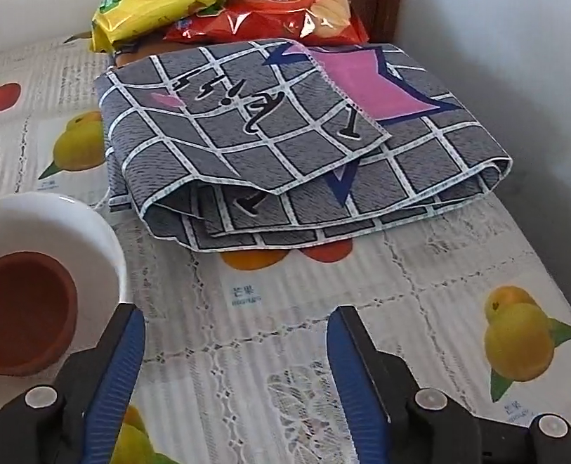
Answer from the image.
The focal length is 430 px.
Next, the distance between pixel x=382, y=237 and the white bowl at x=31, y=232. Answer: 0.21 m
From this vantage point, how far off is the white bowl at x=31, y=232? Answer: 0.21 m
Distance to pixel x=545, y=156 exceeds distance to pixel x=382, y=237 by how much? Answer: 0.11 m
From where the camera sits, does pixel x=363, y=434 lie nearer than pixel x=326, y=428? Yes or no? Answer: Yes
